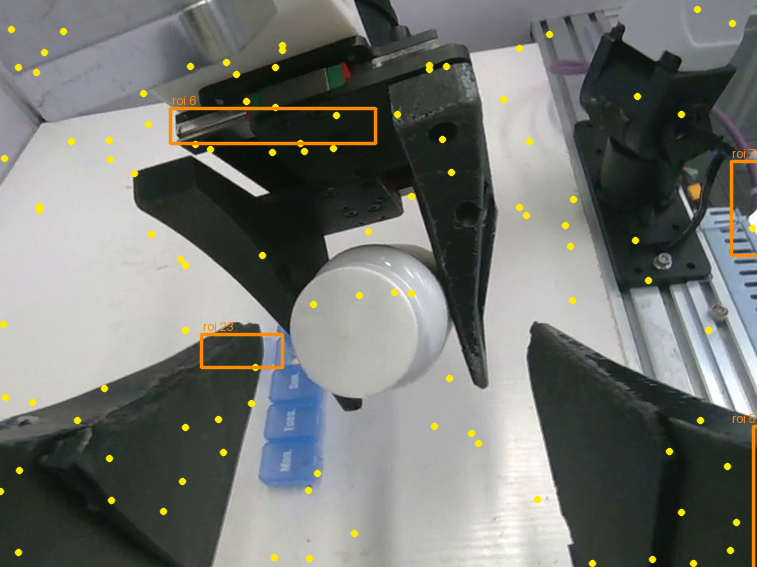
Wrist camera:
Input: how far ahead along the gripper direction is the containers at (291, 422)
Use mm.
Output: 61 mm
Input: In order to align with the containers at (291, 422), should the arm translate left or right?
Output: left
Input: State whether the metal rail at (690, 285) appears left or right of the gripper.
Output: right
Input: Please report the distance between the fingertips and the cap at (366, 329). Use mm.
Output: 11 mm
